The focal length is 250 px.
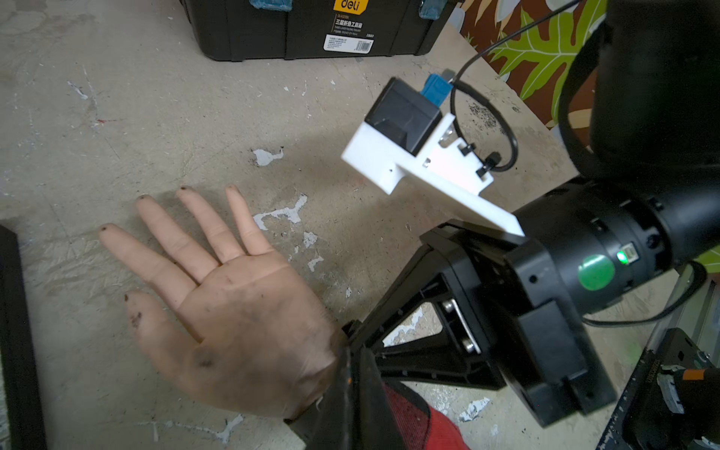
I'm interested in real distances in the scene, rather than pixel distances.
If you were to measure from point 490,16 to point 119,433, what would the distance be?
2.864 feet

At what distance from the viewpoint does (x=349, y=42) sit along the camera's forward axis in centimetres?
37.2

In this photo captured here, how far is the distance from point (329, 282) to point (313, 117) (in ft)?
0.65

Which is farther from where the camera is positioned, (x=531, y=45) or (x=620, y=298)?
(x=531, y=45)

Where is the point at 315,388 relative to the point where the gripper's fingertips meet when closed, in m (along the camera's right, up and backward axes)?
(-0.024, -0.037, -0.046)

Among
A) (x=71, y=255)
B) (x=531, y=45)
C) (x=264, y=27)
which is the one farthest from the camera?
(x=531, y=45)

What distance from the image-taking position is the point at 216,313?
0.15 meters

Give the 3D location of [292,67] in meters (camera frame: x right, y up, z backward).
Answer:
(-0.090, 0.199, -0.349)

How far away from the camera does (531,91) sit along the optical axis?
57.6 centimetres

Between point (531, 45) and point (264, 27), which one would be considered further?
point (531, 45)

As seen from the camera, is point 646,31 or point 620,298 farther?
point 620,298

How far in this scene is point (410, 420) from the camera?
0.463 ft

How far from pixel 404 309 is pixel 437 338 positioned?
41 millimetres

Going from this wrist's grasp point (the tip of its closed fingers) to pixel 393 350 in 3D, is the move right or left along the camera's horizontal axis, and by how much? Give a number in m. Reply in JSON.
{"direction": "right", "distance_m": 0.021}

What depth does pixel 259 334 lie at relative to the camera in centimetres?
14.7

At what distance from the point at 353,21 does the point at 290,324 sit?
1.229 ft

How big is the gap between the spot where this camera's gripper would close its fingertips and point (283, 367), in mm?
67

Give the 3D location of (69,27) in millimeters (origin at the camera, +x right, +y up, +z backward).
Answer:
(-303, 190, -265)

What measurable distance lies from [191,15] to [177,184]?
18.3cm

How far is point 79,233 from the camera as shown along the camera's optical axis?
0.19 metres

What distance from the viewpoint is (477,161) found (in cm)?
13.5

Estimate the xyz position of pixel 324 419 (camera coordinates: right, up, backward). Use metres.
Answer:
(-0.008, -0.047, -0.064)

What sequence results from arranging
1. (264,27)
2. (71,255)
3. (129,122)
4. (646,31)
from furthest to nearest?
(264,27) > (129,122) > (71,255) > (646,31)

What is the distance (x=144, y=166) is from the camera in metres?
0.22

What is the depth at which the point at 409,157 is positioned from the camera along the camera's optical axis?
12.0 centimetres

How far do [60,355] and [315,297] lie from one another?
158 mm

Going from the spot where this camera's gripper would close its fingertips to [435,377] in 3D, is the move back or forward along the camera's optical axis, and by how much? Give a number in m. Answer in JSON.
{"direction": "forward", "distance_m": 0.037}
